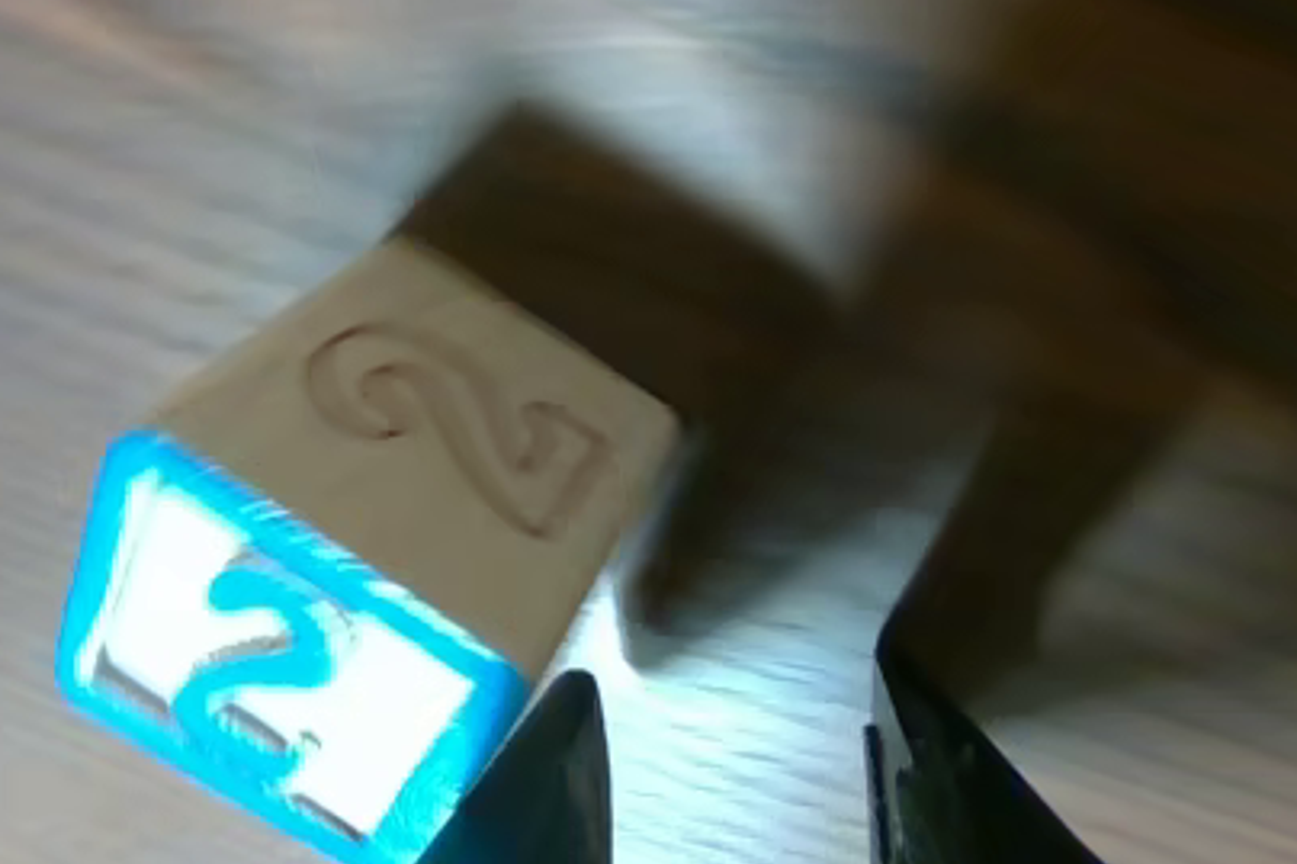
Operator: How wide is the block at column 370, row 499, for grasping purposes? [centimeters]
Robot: 3.1 centimeters
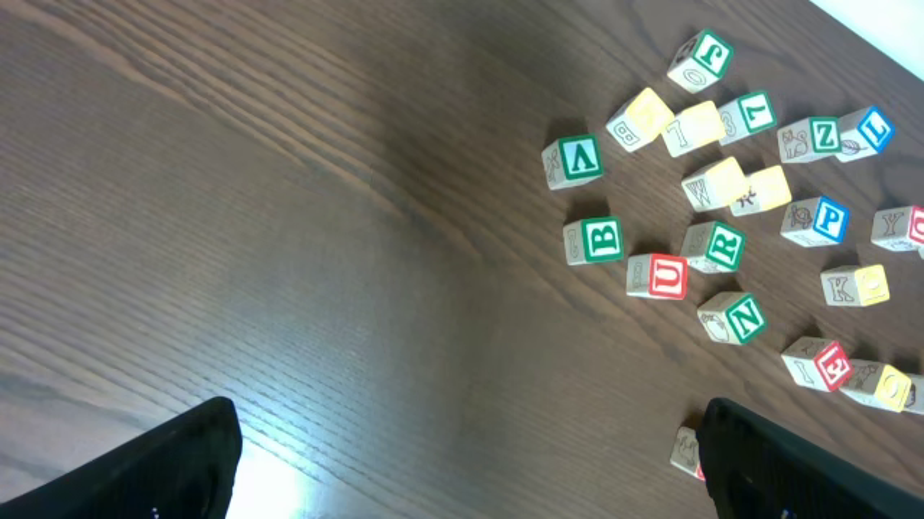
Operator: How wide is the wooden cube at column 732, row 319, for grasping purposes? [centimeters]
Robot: 4.0 centimeters
